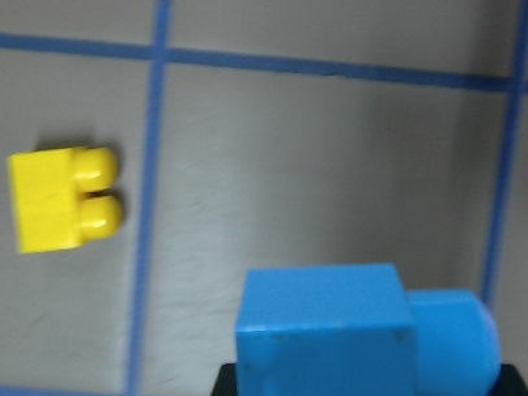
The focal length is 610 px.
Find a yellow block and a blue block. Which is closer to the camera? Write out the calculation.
Yellow block: at (59, 208), depth ≈ 39.7 cm
Blue block: at (324, 333), depth ≈ 12.7 cm
Comparison: 12.7 < 39.7
Closer: blue block
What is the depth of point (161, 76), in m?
0.403
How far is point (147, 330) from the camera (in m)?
0.433
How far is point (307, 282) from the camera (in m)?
0.143
